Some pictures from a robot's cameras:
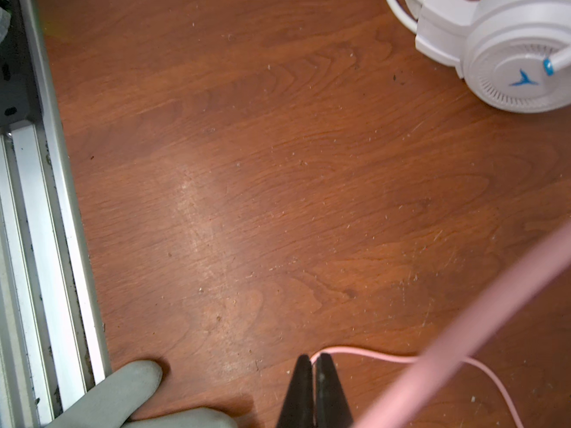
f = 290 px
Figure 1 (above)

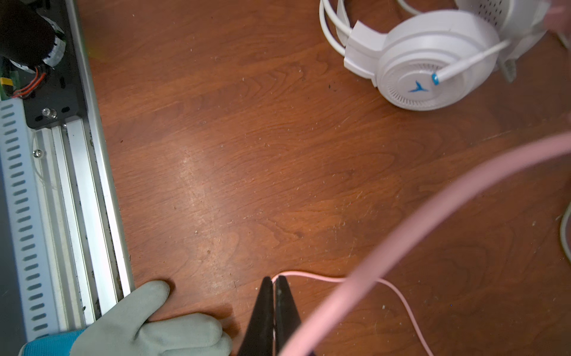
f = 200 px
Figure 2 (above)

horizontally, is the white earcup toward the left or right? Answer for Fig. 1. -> Right
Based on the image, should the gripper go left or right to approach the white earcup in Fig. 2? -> Right
